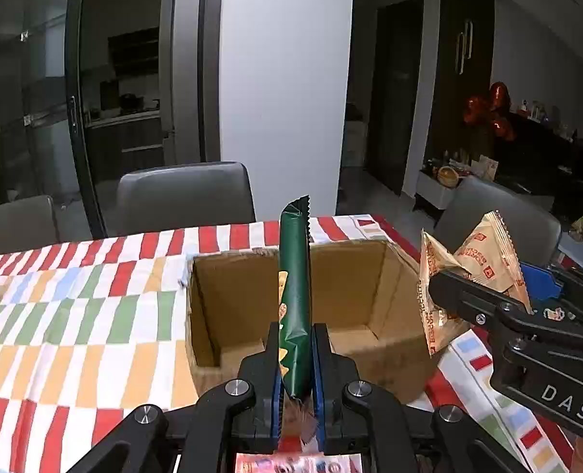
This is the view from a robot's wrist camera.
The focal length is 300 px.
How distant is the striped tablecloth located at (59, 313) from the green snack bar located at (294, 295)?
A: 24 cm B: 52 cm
B: 52 cm
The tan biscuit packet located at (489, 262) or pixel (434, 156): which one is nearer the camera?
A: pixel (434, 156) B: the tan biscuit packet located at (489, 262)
B: the tan biscuit packet located at (489, 262)
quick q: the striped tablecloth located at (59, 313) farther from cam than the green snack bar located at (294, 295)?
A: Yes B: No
A: Yes
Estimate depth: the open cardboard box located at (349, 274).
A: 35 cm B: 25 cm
A: 35 cm
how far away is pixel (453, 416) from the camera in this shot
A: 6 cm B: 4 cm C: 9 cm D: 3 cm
A: 6 cm
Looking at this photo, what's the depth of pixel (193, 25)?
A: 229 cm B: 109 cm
B: 109 cm
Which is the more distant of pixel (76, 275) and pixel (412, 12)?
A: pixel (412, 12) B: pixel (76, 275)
A: pixel (412, 12)
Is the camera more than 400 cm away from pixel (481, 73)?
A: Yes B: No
B: No
